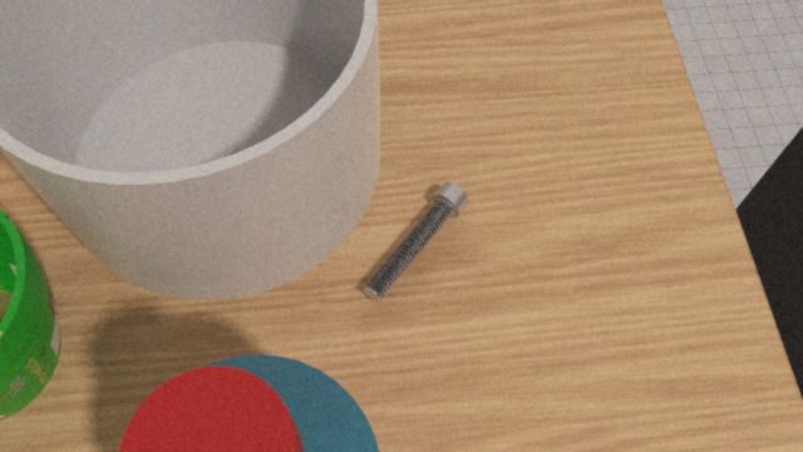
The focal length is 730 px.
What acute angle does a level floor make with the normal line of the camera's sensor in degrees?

62°

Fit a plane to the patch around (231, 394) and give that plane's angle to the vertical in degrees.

90°

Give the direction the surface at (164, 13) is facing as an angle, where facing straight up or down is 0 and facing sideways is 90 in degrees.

89°

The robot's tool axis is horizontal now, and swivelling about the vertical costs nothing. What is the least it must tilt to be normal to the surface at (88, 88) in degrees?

2°

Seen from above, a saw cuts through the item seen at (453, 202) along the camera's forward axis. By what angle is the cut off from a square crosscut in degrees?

53°

